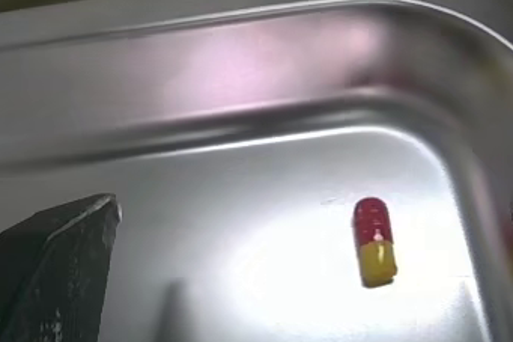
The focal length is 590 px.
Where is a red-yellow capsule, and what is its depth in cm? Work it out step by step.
Pixel: (376, 240)
Opposite edges: (368, 197), (379, 285)
Size in the image = √((379 − 368)² + (285 − 197)²) = 89 px
Physical size ≈ 1.9 cm
Depth = focal length × physical size / size in the image = 590 × 1.9 / 89 = 12.6 cm
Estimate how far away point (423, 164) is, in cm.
13.7
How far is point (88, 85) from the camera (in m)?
0.143
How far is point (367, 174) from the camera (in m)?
0.137
